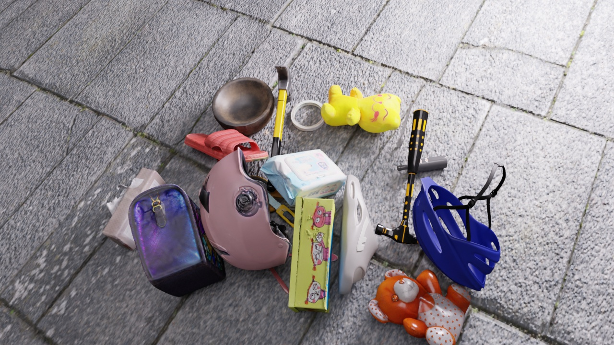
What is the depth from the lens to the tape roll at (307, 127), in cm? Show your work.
Opposite edges: (291, 119), (323, 120)
Real size across the view ≈ 8.6 cm
Size in the image = √((323 - 291)² + (120 - 119)²) = 32 px
Focal length ≈ 440 px
Depth = focal length · real size / size in the image = 440 · 8.6 / 32 = 118.2 cm
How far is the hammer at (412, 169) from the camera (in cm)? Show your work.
Opposite edges: (415, 110), (404, 243)
Real size across the view ≈ 30.3 cm
Size in the image = √((415 - 404)² + (243 - 110)²) = 133 px
Depth = focal length · real size / size in the image = 440 · 30.3 / 133 = 100.2 cm
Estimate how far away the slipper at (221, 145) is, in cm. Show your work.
Opposite edges: (184, 142), (258, 146)
Real size across the view ≈ 18.0 cm
Size in the image = √((258 - 184)² + (146 - 142)²) = 74 px
Depth = focal length · real size / size in the image = 440 · 18.0 / 74 = 107.0 cm
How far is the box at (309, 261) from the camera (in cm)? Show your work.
Opposite edges: (315, 198), (308, 310)
Real size across the view ≈ 22.9 cm
Size in the image = √((315 - 308)² + (310 - 198)²) = 112 px
Depth = focal length · real size / size in the image = 440 · 22.9 / 112 = 90.0 cm
